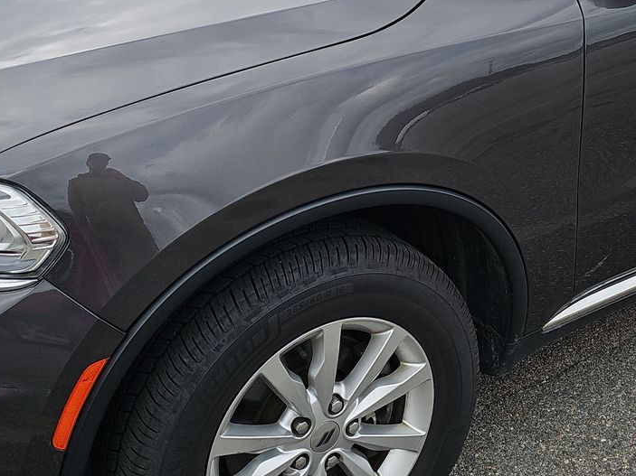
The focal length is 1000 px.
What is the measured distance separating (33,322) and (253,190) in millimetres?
394

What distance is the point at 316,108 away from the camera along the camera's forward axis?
1.73 m

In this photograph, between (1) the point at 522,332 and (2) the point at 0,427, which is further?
(1) the point at 522,332

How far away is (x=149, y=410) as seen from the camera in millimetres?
1735

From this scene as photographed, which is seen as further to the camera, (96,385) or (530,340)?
(530,340)

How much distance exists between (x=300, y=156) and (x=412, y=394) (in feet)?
2.01

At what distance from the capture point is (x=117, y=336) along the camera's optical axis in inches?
64.5

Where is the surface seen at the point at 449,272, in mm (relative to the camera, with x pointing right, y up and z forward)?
(292, -75, 2211)

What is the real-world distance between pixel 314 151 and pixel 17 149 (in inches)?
18.8

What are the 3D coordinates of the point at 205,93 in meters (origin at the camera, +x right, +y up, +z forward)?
(-0.19, 0.24, 1.68)

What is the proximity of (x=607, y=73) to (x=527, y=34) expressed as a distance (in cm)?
23

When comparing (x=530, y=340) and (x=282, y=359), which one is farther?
(x=530, y=340)

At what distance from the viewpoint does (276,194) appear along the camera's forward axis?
170 centimetres

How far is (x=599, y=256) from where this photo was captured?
227 cm

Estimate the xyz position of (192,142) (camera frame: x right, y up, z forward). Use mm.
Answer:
(-204, 158, 1644)

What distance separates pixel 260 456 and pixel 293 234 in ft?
1.38

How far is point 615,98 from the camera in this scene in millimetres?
2091

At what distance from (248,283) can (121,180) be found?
297 mm

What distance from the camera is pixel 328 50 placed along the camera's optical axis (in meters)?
1.78

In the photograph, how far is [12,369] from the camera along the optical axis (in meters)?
1.61

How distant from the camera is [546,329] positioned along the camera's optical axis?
227 centimetres
